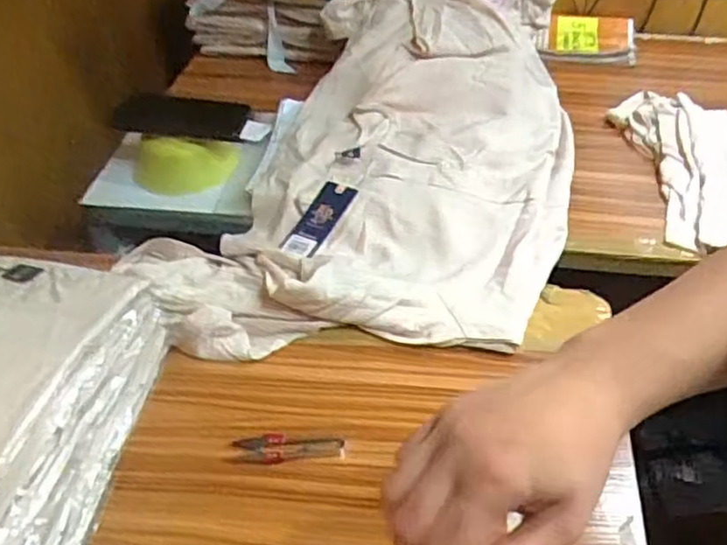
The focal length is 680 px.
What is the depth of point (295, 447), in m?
0.610
